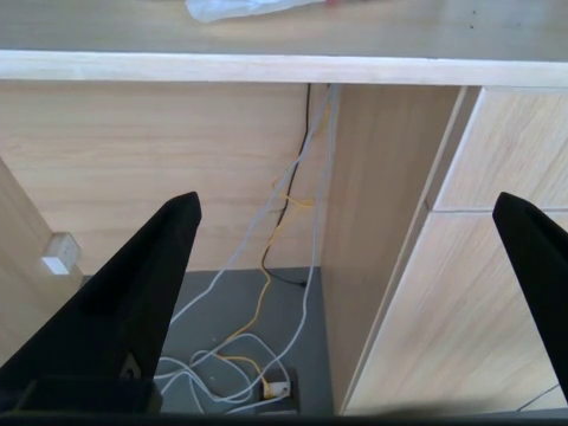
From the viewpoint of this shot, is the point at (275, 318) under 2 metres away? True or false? true
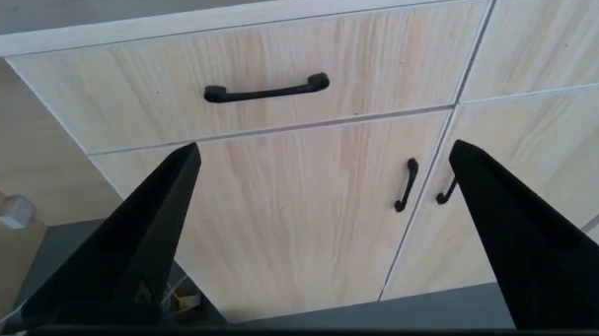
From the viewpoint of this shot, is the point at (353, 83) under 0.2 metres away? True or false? false
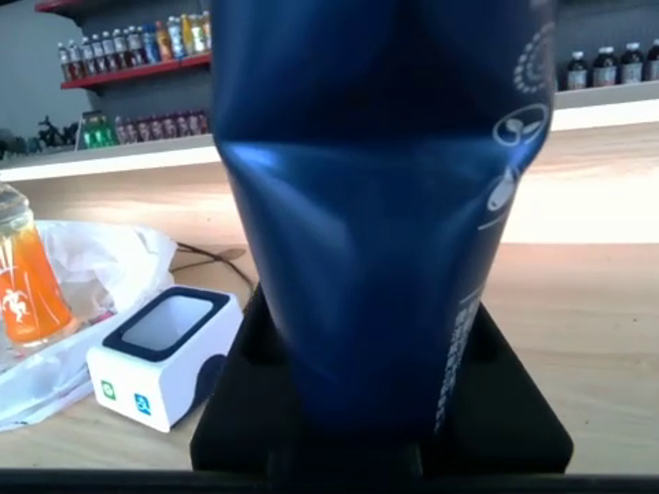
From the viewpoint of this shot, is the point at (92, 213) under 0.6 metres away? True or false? false
